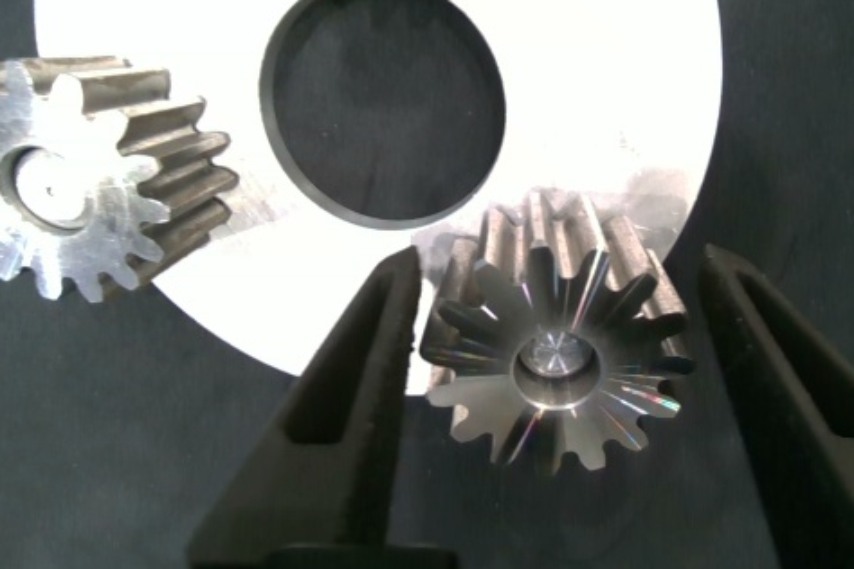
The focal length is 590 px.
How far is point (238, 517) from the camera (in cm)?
6.7
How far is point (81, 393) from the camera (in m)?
0.161
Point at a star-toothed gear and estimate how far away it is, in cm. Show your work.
Location: (87, 182)
Endpoints: (76, 60), (82, 292)
Size in the image = sqrt((82 - 76)^2 + (292 - 60)^2) = 232 px
True size: about 4.0 cm
Depth = focal length * true size / size in the image = 590 * 4.0 / 232 = 10.2 cm
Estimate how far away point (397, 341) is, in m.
0.096
